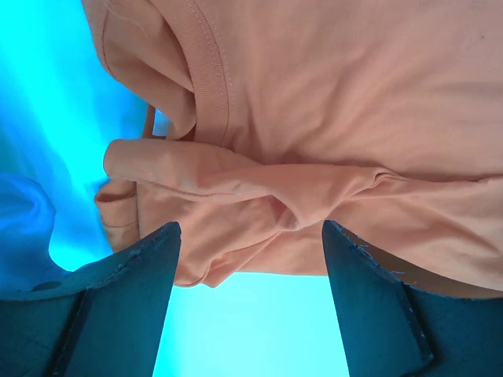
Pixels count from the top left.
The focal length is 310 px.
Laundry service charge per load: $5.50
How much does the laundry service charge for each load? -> $5.50 per load
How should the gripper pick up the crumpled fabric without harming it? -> Pinch a raised fold gently and lift slowly so the fabric doesn't snag or stretch.
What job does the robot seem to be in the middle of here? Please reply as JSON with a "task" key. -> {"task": "handling a garment, perhaps to pick it up, straighten it or fold it"}
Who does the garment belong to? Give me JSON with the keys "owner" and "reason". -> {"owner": null, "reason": "The photo can't show who owns it."}
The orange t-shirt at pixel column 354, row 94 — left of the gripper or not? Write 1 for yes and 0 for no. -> 0
